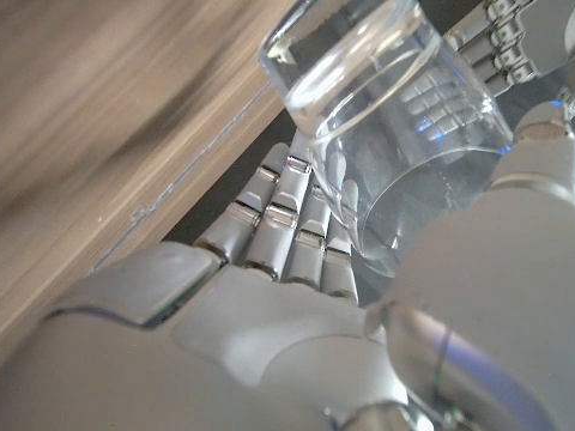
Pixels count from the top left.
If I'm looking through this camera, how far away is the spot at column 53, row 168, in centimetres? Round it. 12 cm
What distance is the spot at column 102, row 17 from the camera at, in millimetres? 83 mm
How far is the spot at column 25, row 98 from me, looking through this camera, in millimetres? 84 mm
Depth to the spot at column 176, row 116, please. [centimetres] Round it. 17 cm
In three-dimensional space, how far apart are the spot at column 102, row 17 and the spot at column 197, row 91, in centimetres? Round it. 9 cm
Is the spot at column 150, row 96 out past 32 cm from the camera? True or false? False
